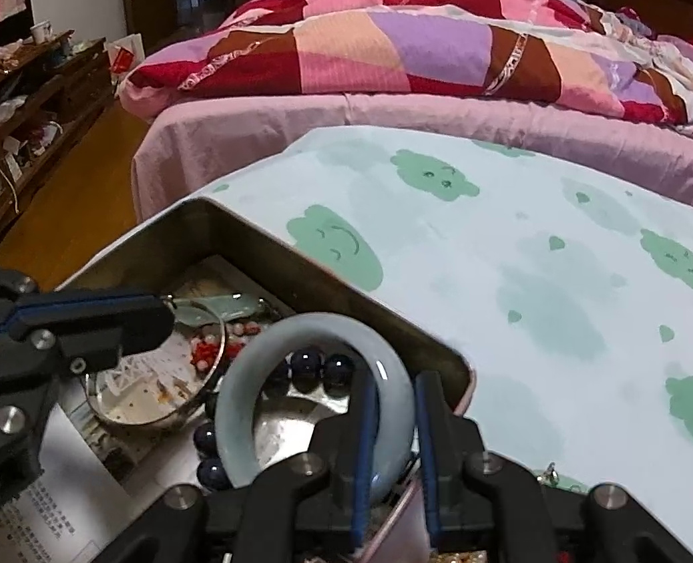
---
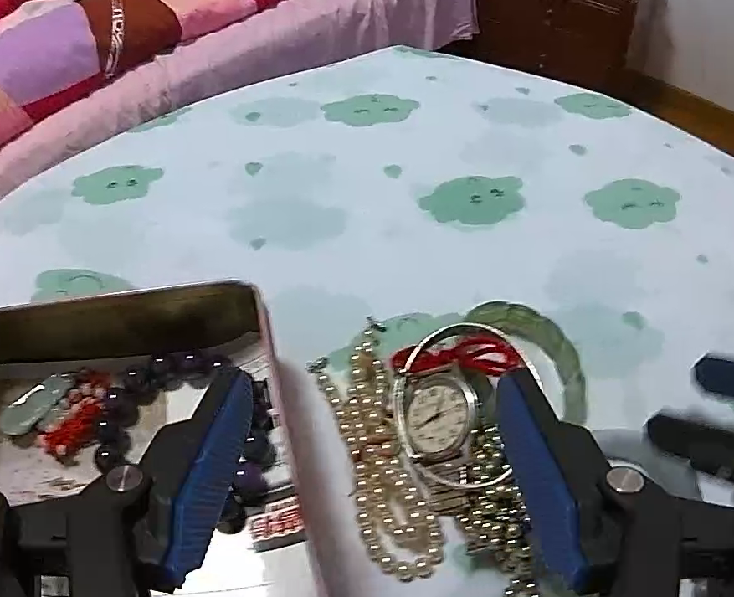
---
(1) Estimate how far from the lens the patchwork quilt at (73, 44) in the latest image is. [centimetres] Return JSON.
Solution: {"value_cm": 68.5}
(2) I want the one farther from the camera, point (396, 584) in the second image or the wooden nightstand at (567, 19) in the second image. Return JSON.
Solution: {"value": "wooden nightstand at (567, 19) in the second image"}
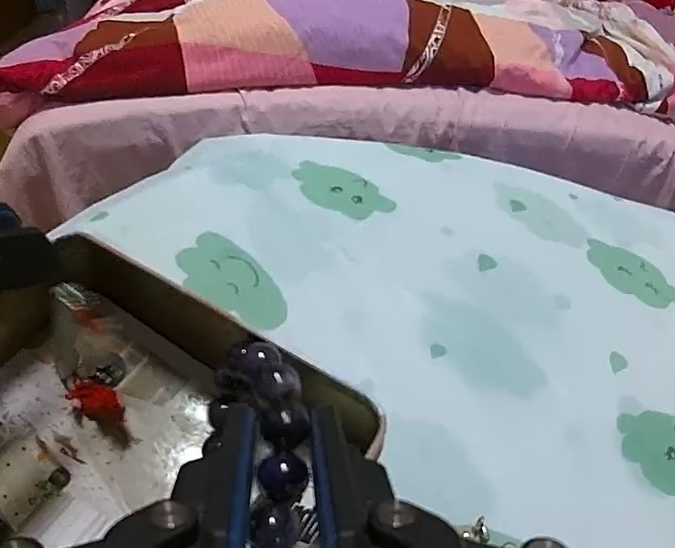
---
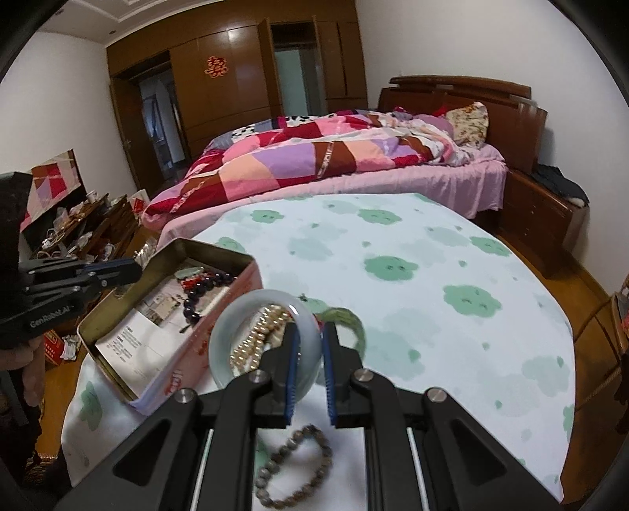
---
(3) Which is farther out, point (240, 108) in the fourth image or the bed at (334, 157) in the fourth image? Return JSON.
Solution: {"value": "point (240, 108) in the fourth image"}
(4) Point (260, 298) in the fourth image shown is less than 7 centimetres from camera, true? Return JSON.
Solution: {"value": false}
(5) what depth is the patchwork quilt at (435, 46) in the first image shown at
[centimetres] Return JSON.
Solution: {"value_cm": 69.7}
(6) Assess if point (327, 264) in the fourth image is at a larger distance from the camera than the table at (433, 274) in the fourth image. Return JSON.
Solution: {"value": true}
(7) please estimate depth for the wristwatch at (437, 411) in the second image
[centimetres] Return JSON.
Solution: {"value_cm": 19.8}
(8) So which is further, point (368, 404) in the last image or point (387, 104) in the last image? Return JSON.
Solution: {"value": "point (387, 104) in the last image"}
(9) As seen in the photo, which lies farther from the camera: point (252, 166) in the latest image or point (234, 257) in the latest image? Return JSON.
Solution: {"value": "point (252, 166) in the latest image"}
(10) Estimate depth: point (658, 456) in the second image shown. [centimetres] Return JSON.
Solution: {"value_cm": 18.7}
